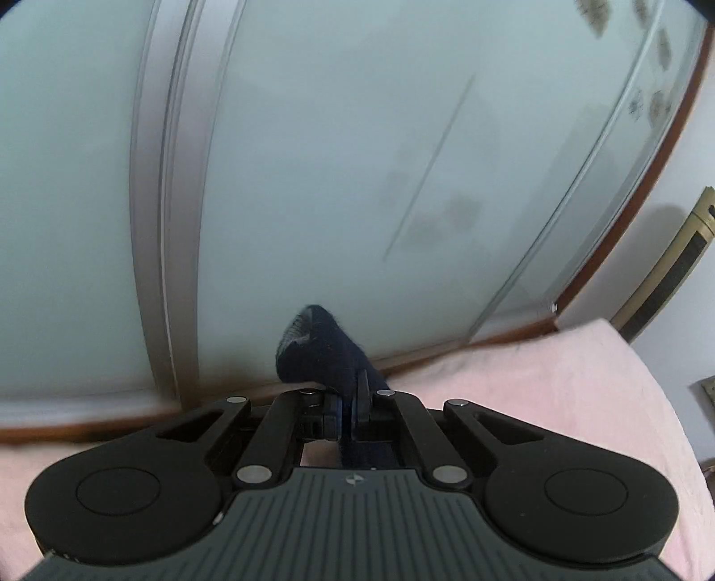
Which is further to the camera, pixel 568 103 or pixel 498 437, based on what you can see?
pixel 568 103

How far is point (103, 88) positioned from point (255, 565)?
0.308 meters

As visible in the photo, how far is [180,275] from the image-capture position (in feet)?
1.121

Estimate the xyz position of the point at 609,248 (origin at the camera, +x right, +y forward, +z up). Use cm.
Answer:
(109.5, 109.0, 21.6)

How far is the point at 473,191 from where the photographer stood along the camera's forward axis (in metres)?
0.478

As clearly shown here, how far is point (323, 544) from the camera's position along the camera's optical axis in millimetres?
43

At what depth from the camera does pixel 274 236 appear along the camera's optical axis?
37.3cm

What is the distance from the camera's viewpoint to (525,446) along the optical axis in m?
0.065

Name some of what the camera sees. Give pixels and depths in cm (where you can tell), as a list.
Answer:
- frosted wardrobe door [313, 157]: 32.0 cm
- sleeve cuff [322, 347]
- pink bed [559, 380]: 33.9 cm

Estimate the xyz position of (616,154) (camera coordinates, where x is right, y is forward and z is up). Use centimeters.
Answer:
(75.4, 65.3, 41.1)

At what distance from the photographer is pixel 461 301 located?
748 mm

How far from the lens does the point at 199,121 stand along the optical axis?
0.234 metres

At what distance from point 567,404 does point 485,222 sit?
0.356 metres

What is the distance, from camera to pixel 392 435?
0.315ft

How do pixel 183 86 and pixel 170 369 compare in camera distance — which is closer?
pixel 183 86

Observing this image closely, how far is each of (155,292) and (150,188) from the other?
0.441 feet

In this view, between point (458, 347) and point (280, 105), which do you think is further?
point (458, 347)

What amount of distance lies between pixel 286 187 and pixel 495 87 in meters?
0.299
